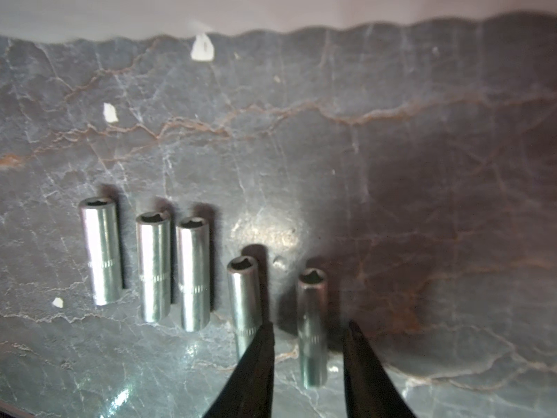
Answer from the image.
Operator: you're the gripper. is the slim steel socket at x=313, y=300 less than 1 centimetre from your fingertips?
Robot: Nope
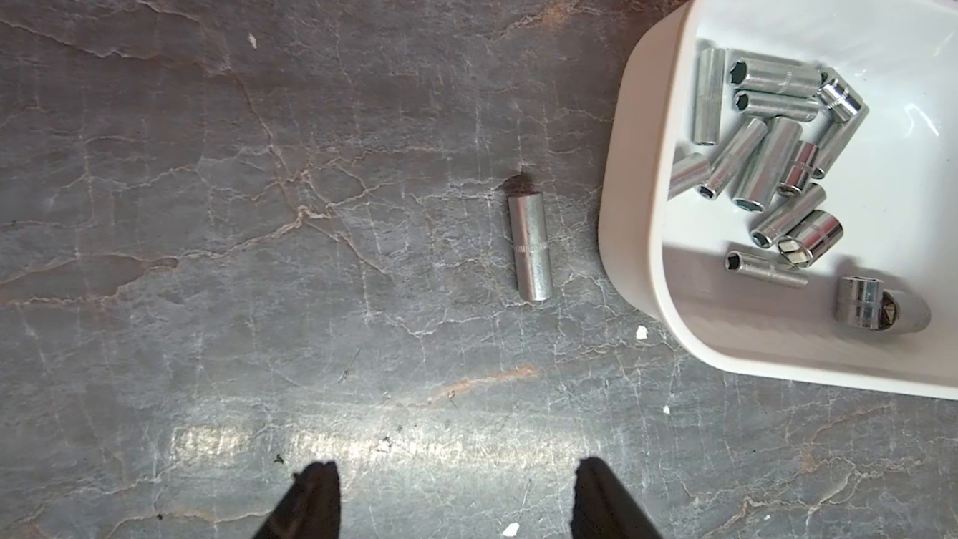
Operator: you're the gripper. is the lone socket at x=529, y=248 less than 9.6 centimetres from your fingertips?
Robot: Nope
